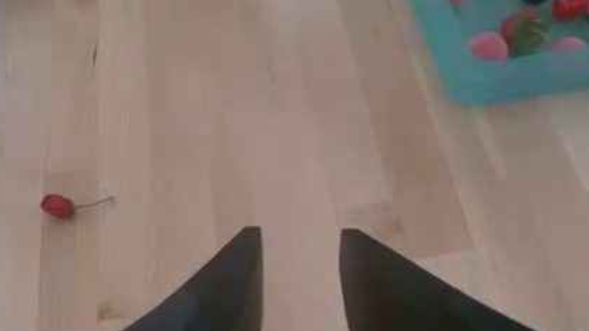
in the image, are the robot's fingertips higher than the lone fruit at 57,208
No.

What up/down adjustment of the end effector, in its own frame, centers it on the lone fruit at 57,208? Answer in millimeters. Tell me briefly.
Move 87 mm down.

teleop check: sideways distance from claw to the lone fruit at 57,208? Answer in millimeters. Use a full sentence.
Relative to the jaws, the side-to-side position of the lone fruit at 57,208 is 162 mm to the left.

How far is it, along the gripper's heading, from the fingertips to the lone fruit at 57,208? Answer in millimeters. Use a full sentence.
Only counting the approach direction, the lone fruit at 57,208 is forward of the fingertip plane by 233 mm.

